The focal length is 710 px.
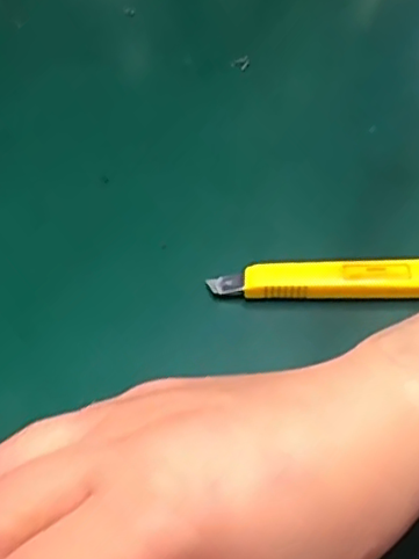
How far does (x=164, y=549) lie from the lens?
162mm

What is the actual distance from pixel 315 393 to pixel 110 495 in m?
0.062

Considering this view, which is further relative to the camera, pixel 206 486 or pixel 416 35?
pixel 416 35

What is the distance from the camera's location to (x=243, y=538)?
166mm

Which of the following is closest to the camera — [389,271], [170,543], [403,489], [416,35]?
[170,543]

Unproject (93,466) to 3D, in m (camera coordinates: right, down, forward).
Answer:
(-0.028, 0.045, 0.176)

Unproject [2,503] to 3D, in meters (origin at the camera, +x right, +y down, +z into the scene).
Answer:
(-0.049, 0.053, 0.177)

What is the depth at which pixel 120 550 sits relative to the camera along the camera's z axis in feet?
0.530

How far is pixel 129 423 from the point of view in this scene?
185 millimetres

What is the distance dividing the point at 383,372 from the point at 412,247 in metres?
0.825

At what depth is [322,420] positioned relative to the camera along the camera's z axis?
18.8 cm

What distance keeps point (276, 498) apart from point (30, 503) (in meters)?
0.058

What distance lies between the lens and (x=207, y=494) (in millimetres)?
165

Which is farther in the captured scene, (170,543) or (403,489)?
(403,489)

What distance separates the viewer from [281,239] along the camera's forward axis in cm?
100.8

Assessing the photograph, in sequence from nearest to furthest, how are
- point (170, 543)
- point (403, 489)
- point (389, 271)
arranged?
1. point (170, 543)
2. point (403, 489)
3. point (389, 271)

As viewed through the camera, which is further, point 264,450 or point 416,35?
point 416,35

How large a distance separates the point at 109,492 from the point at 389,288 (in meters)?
0.185

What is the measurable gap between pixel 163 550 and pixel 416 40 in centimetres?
69.6

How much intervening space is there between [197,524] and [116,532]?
1.8cm

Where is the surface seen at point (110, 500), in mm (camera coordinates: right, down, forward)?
(-22, 50, 167)

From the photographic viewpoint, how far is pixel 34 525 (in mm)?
171

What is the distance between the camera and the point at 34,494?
176 mm
